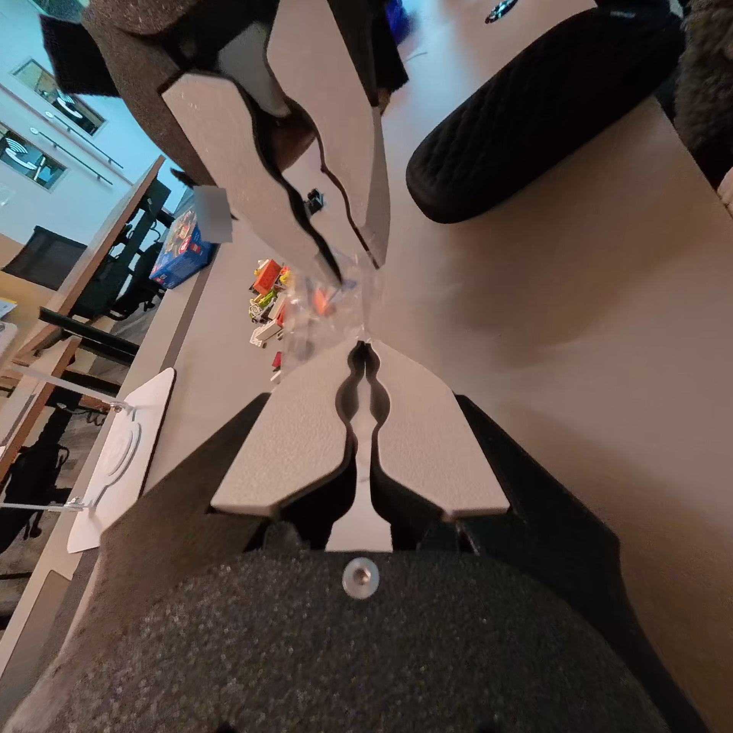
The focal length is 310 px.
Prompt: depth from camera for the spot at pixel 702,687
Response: 3.8 inches.

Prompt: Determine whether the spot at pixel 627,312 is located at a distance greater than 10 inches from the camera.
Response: No.

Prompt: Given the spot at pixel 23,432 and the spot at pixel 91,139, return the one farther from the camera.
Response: The spot at pixel 91,139.

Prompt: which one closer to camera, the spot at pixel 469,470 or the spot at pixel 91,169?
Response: The spot at pixel 469,470.

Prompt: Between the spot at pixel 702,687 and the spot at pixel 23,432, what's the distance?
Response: 70.7 inches.

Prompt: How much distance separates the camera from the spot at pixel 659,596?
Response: 4.3 inches.

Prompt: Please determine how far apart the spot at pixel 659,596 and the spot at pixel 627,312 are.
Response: 4.7 inches.

